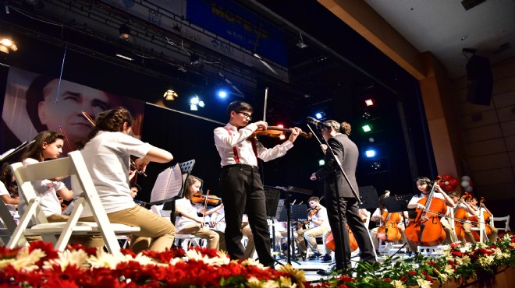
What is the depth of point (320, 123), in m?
3.715
